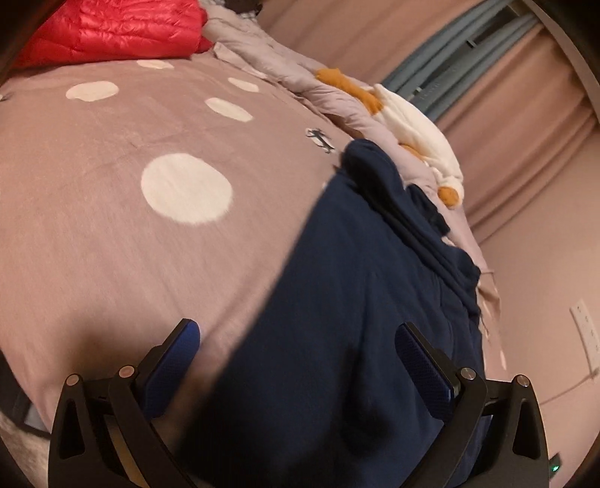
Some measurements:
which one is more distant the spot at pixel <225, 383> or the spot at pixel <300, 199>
The spot at pixel <300, 199>.
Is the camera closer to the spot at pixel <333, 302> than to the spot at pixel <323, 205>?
Yes.
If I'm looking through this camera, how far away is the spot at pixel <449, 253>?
Around 13.4 inches.
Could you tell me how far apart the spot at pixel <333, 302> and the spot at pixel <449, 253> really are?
Around 11.7 inches.
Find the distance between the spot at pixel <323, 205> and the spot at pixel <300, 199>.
Around 1.0 inches.
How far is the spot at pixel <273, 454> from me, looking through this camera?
Around 3.2 inches.
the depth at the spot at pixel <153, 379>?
Around 2.4 inches.
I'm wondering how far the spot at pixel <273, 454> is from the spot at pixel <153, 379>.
Around 2.6 inches.
